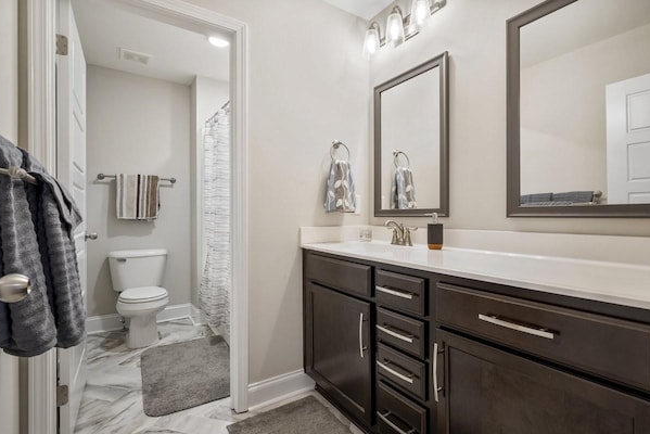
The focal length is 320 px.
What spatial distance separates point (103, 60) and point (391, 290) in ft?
10.3

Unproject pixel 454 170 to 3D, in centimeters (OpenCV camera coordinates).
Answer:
(69, -24, 171)

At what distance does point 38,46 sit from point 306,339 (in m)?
1.83

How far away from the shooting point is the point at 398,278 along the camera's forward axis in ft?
4.14

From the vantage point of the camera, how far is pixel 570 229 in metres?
1.27

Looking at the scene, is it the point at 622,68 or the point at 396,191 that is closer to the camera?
the point at 622,68

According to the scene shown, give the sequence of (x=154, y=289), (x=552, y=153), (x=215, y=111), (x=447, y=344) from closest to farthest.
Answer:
(x=447, y=344)
(x=552, y=153)
(x=154, y=289)
(x=215, y=111)

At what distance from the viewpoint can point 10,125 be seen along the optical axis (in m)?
1.17

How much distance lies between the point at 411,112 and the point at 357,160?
46 cm

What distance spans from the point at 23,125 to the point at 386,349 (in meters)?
1.70

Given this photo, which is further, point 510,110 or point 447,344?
point 510,110

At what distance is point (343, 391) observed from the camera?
1582mm

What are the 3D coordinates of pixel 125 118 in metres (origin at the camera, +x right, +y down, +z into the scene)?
(-1.86, -0.91, 3.07)

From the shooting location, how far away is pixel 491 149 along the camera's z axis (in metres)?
1.54

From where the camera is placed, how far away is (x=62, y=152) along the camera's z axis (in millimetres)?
1439

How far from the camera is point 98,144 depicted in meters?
2.97

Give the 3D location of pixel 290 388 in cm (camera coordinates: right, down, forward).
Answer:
(-20, 101, 188)

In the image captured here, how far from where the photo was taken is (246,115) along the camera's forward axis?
176 centimetres

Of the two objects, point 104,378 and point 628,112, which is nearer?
point 628,112

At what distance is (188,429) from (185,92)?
3.01 m

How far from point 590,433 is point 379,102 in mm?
1938

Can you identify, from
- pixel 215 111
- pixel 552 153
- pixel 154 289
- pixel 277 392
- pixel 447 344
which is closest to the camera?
pixel 447 344

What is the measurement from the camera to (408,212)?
1.95 m
